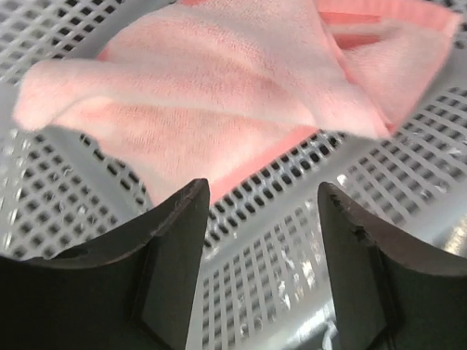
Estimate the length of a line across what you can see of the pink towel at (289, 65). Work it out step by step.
True size: about 25.9 cm
Edges: (96, 138), (442, 8)
Size in pixels = sqrt((442 - 96)^2 + (138 - 8)^2) = 370 px
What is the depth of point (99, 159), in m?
0.291
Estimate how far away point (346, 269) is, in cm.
10.1
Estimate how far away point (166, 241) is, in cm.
9.1
